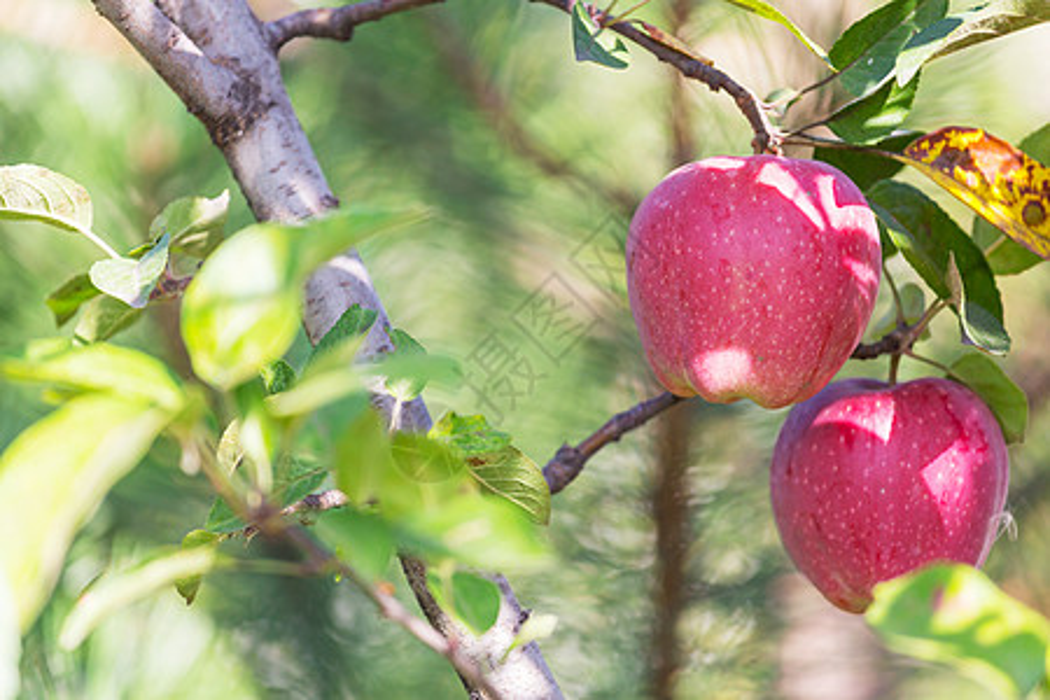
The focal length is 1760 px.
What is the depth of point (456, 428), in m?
0.487
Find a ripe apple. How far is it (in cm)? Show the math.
Location: (752, 278)
Edge pixels: (654, 369), (852, 183)
Span in pixels = sqrt((852 - 654)^2 + (369 - 183)^2) = 272 px
Actual span ≈ 9.2 cm
Depth = focal length * actual span / span in pixels = 1760 * 9.2 / 272 = 59.5 cm
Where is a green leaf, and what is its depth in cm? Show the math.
Location: (264, 290)
Edge pixels: (190, 355), (418, 213)
Span in pixels = sqrt((418 - 190)^2 + (355 - 213)^2) = 269 px
Actual span ≈ 5.9 cm
Depth = focal length * actual span / span in pixels = 1760 * 5.9 / 269 = 38.6 cm
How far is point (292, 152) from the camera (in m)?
0.564
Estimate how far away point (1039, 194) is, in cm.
59.0
